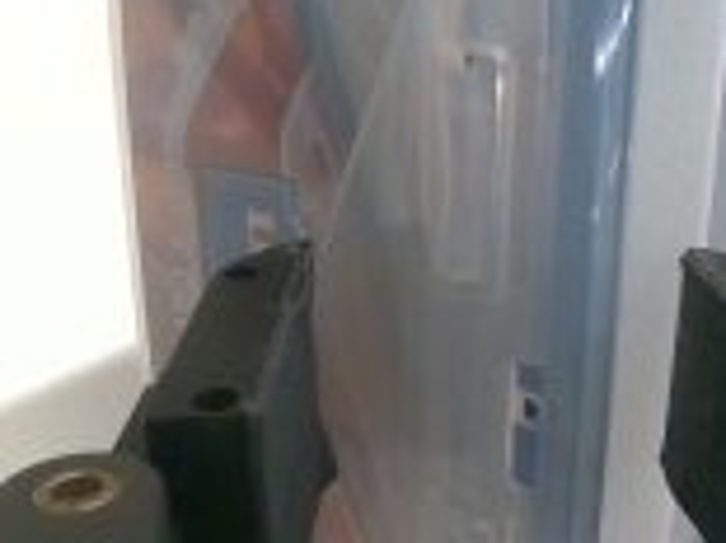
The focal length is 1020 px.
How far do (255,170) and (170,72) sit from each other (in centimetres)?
2.4

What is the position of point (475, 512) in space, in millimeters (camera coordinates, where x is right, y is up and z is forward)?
(15, -32, 131)

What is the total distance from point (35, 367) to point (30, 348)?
0.010m

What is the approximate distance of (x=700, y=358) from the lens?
10.8 cm

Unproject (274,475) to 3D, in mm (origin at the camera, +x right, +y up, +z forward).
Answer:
(-7, -17, 86)

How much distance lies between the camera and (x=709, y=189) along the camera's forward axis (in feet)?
0.538

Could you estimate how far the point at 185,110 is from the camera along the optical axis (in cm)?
16.5

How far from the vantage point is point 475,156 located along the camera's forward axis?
11.6cm

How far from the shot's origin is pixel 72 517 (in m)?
0.074

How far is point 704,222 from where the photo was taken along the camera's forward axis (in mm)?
163

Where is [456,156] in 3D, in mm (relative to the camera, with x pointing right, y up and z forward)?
(11, 13, 118)

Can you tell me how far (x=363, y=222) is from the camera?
13.5cm

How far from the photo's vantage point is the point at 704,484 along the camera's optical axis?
105mm

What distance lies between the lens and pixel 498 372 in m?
0.122

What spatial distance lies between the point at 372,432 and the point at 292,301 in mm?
42

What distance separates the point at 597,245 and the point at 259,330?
40 millimetres
